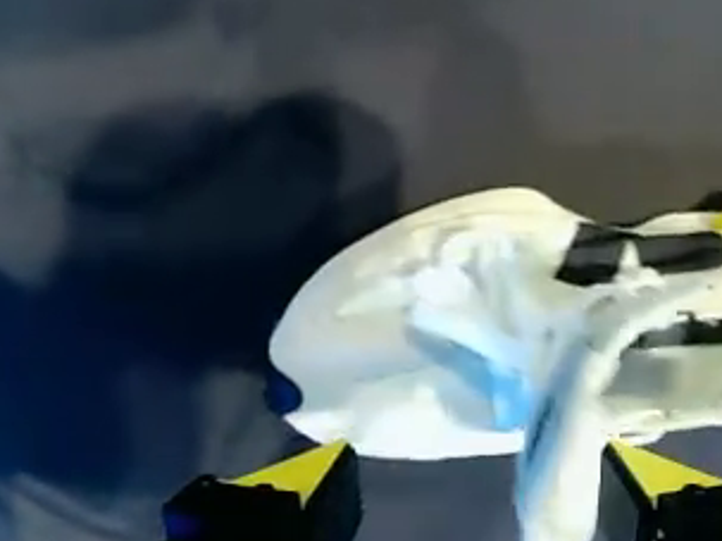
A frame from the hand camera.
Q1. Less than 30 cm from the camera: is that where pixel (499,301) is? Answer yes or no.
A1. Yes

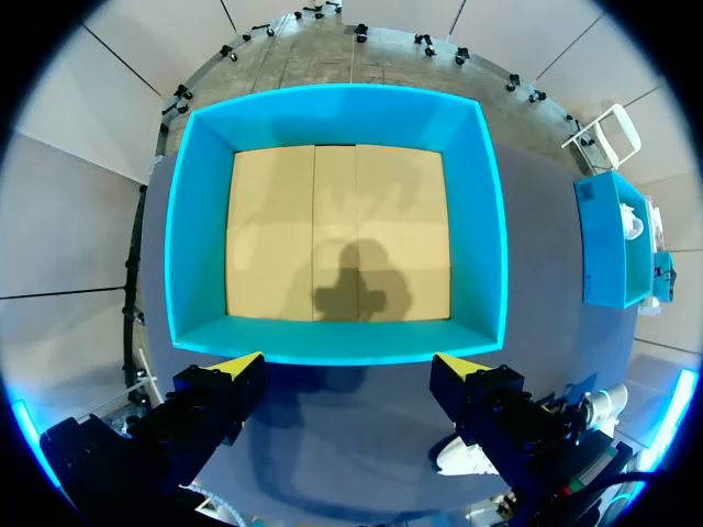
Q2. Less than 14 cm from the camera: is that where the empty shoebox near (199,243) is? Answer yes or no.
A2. No

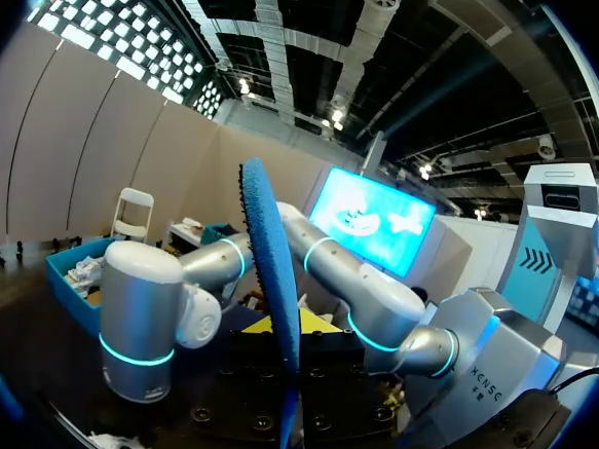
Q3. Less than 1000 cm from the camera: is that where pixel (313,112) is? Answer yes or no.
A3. Yes

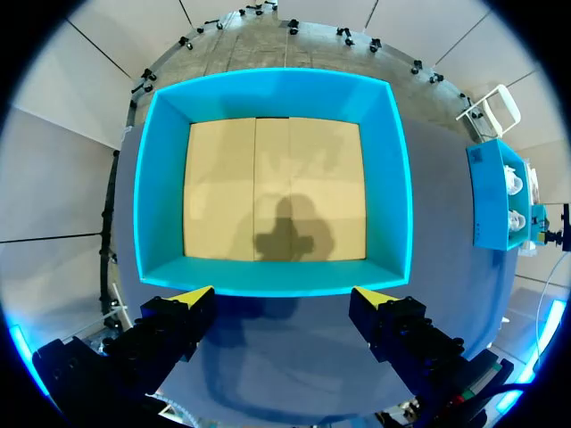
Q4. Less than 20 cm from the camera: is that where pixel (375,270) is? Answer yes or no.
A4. No

